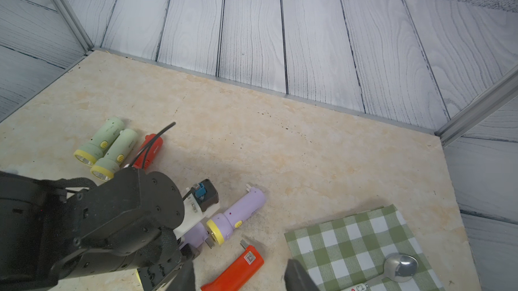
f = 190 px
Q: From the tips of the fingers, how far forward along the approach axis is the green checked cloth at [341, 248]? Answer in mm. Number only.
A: 173
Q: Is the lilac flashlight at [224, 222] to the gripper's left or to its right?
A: left
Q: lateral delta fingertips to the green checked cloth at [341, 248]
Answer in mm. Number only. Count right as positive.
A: 170
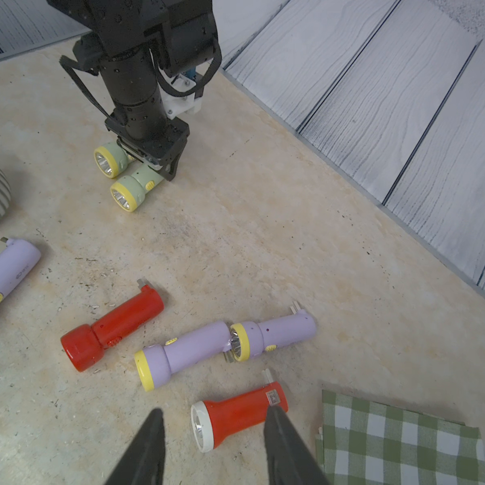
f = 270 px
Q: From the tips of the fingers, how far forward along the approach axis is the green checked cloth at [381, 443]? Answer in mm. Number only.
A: 149
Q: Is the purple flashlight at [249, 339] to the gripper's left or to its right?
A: right
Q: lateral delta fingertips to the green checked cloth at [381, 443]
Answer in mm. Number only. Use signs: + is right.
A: 204
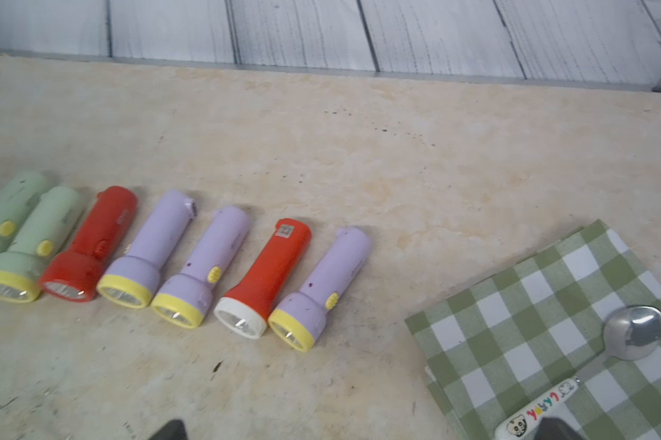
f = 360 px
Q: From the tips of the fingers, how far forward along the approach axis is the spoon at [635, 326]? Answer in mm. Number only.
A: 170
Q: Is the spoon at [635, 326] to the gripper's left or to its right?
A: right
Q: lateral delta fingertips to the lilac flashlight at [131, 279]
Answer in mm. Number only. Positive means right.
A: -220
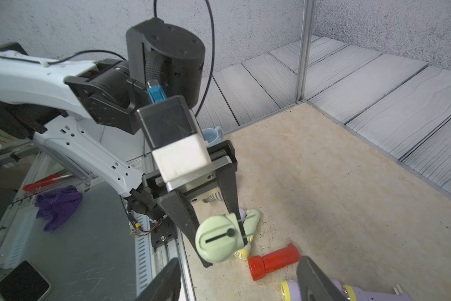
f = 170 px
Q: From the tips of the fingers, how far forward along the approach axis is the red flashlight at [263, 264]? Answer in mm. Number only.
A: 190
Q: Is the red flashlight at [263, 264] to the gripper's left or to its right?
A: right
